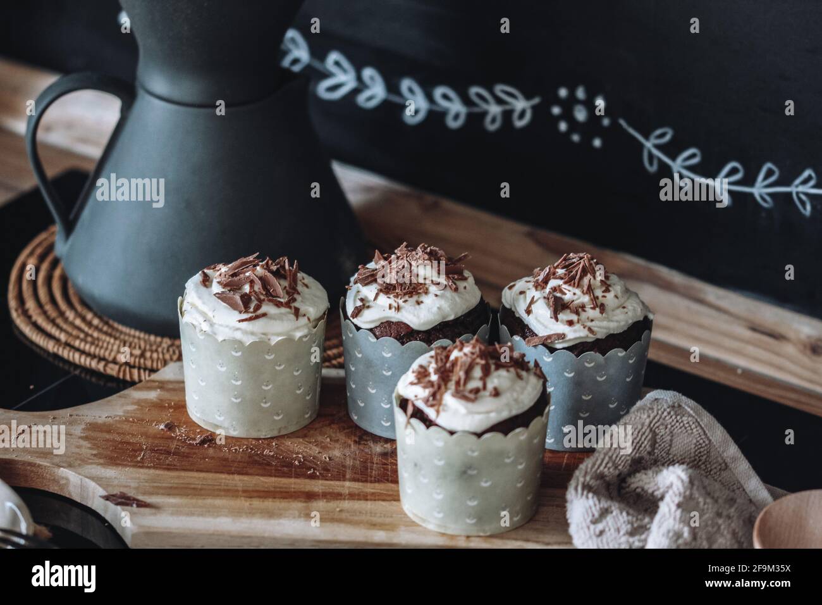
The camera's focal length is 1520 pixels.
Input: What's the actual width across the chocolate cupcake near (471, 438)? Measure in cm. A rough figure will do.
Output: 6 cm.
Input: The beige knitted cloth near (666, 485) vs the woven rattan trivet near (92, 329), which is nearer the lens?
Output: The beige knitted cloth.
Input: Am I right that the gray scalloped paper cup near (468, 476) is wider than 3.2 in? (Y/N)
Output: N.
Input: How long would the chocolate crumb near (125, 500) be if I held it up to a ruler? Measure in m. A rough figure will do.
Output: 0.02 m.
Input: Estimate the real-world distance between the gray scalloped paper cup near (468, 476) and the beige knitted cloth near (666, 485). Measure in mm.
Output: 90 mm.
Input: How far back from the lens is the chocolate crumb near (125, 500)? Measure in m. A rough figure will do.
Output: 0.68 m.
